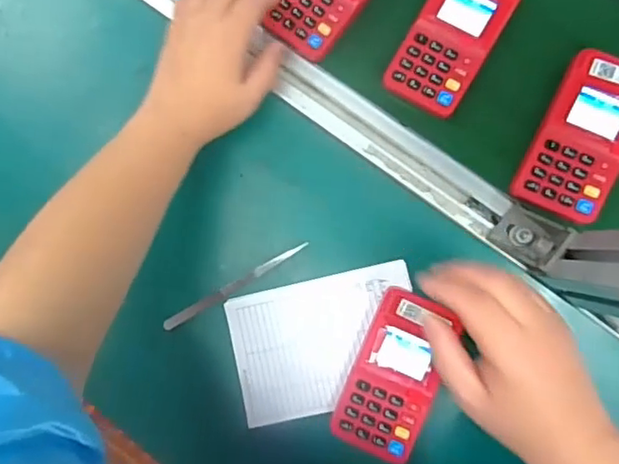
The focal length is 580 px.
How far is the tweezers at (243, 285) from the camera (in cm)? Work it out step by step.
Edges: (163, 328), (308, 245)
Actual span across the line of sight ≈ 13.6 cm
Span in the image = √((308 - 163)² + (328 - 245)²) = 167 px
Depth = focal length × actual span / span in the image = 580 × 13.6 / 167 = 47.2 cm
